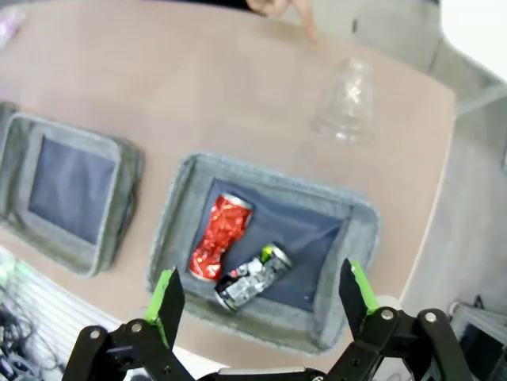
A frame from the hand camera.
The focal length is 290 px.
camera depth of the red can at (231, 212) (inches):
16
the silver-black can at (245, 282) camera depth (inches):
16
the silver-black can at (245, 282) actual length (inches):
5
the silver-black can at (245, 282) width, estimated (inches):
2
